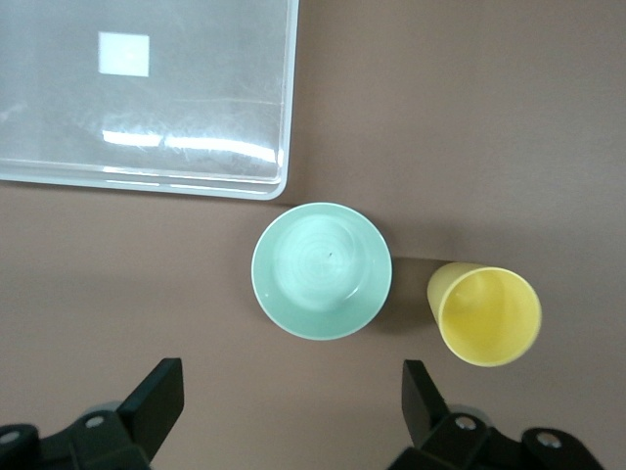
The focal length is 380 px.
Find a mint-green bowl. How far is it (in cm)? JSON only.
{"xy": [323, 258], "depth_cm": 36.4}
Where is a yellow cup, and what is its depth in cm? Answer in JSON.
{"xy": [485, 307], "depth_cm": 35.3}
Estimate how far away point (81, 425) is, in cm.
10.3
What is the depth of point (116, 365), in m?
0.379
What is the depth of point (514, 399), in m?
0.381
